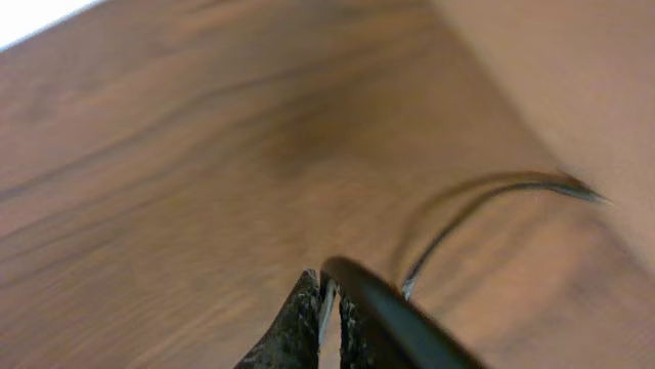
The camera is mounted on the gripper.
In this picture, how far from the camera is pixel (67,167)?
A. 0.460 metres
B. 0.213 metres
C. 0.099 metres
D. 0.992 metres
B

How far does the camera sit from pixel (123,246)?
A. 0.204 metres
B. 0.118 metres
A

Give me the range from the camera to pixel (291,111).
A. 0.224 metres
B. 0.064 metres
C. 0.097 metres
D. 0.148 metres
A

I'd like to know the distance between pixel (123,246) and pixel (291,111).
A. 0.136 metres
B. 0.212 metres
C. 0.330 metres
A

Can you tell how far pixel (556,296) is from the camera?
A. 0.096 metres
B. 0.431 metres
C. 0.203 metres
C

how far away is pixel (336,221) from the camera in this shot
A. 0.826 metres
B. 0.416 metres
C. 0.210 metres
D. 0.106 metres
C

